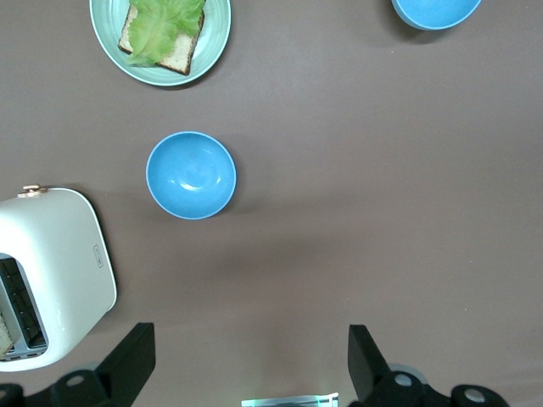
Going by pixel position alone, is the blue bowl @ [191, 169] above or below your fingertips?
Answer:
The blue bowl @ [191, 169] appears above the fingertips in the picture.
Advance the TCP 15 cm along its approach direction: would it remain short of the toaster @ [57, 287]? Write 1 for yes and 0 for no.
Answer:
1
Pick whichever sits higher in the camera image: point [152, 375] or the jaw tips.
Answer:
In the camera image, the jaw tips appear higher than point [152, 375].
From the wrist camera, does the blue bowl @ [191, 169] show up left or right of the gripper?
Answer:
I'm going with left.
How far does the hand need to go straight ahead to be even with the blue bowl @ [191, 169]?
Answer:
The blue bowl @ [191, 169] is 15.1 in ahead.
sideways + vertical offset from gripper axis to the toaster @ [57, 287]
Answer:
You'd move 10.7 in left and 2.5 in down.
